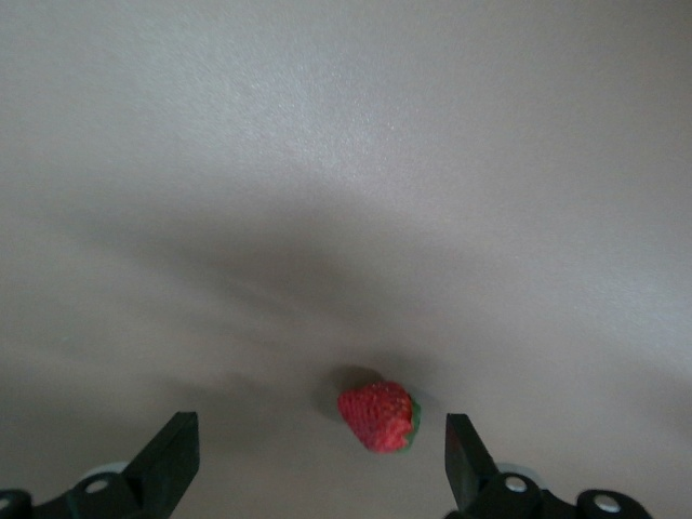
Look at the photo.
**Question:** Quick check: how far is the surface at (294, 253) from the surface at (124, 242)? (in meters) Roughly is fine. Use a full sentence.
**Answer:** A straight line from the surface at (294, 253) to the surface at (124, 242) would be 0.07 m long.

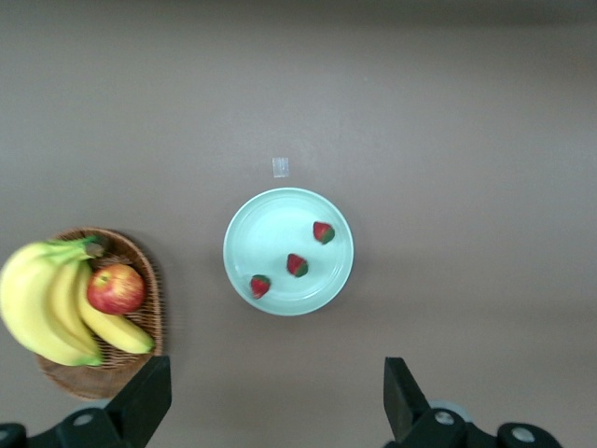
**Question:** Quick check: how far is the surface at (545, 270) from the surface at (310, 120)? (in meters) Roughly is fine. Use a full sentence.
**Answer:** A straight line from the surface at (545, 270) to the surface at (310, 120) would be 0.44 m long.

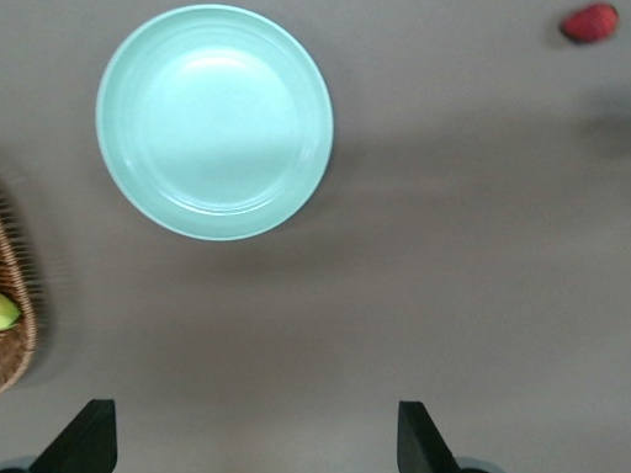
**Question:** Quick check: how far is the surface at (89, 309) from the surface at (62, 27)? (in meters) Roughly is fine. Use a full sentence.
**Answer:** A straight line from the surface at (89, 309) to the surface at (62, 27) would be 0.27 m long.

